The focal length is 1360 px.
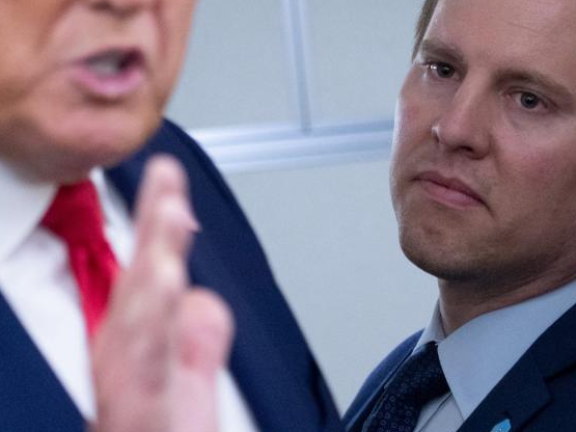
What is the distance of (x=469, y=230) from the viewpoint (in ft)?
5.22

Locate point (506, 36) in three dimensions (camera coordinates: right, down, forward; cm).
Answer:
(26, -21, 161)

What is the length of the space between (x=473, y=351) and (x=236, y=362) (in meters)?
0.78

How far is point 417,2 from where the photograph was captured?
4.07m

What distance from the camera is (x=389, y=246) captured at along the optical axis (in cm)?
408

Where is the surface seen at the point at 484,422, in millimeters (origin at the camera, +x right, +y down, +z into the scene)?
(219, 230, 1508)

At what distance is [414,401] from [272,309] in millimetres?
663

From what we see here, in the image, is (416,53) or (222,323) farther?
(416,53)

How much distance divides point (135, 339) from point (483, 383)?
1.06m

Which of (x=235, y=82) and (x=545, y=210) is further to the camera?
(x=235, y=82)

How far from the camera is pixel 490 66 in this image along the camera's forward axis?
5.32ft

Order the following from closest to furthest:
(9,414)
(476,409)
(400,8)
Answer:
1. (9,414)
2. (476,409)
3. (400,8)

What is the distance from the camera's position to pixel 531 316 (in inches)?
64.0

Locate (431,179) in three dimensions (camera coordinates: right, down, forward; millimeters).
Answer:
(173, -44, 1632)

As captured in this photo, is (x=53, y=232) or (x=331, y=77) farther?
(x=331, y=77)

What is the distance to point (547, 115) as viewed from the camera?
161 centimetres

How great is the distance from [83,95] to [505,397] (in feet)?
3.08

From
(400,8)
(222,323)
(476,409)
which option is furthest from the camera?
(400,8)

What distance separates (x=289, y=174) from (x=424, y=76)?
7.90 ft

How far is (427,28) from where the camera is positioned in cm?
179

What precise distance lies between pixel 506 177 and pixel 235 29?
261 centimetres

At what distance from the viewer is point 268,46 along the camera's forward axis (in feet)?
13.6

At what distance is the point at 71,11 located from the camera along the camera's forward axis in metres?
0.67
